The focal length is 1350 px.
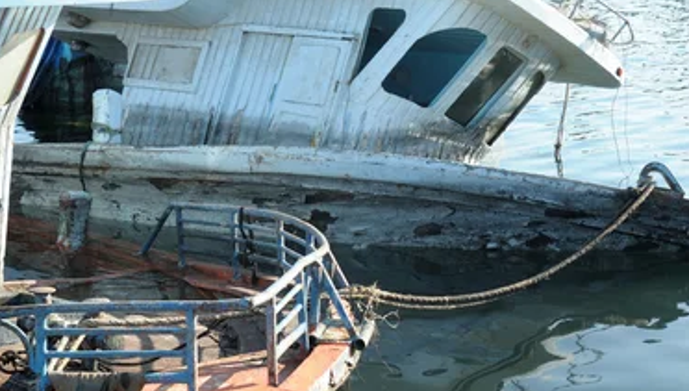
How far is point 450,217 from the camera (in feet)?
46.0

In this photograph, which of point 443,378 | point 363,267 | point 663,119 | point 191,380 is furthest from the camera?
point 663,119

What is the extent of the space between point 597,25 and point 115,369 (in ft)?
30.8

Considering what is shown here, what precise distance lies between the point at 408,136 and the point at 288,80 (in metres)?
1.51

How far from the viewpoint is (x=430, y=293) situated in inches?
524

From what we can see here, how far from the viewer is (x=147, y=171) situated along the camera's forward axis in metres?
14.8

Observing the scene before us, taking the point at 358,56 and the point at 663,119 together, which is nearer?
the point at 358,56

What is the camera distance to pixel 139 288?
10770 millimetres

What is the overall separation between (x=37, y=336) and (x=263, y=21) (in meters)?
8.35

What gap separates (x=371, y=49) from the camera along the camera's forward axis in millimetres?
14736

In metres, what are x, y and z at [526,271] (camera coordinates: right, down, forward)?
(1.88, 0.78, 13.84)

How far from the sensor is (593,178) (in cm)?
1776

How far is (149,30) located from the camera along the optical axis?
53.1 ft

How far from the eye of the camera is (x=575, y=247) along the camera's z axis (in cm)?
1393

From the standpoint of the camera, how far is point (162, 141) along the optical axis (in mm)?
16112

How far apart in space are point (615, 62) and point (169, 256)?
656 cm

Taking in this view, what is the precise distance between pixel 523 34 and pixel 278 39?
2.72 m

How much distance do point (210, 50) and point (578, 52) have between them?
4213 millimetres

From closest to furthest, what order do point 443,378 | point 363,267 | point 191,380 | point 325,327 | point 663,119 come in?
point 191,380 → point 325,327 → point 443,378 → point 363,267 → point 663,119

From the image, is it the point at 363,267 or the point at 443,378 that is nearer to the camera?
the point at 443,378

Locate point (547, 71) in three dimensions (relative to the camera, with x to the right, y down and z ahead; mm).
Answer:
(2329, -1424, 15491)

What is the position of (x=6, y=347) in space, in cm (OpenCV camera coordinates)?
(-222, 100, 889)

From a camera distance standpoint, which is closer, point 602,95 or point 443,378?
point 443,378
